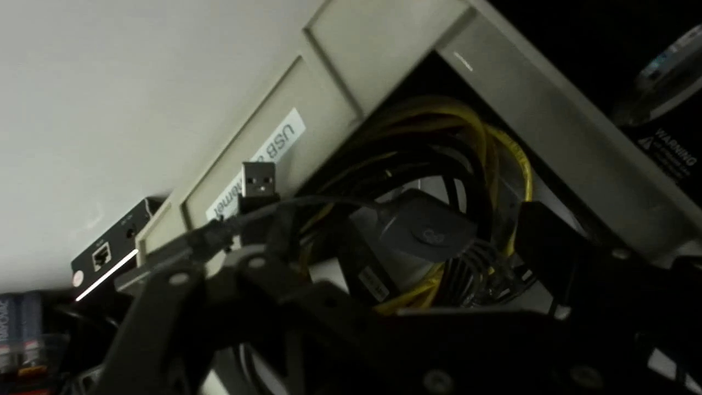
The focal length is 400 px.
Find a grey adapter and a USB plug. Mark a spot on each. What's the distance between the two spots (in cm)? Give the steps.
Grey adapter: pixel (428, 225), depth ≈ 20.0 cm
USB plug: pixel (258, 180), depth ≈ 17.9 cm
Gap across the image ≈ 8.2 cm
Depth gap = 20.0 − 17.9 = 2.1 cm
Distance = √(gap across the image² + depth gap²) = √(8.2² + 2.1²) = 8.5 cm
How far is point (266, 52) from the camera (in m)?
0.23
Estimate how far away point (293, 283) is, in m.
0.10
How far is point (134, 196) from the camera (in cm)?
26.2
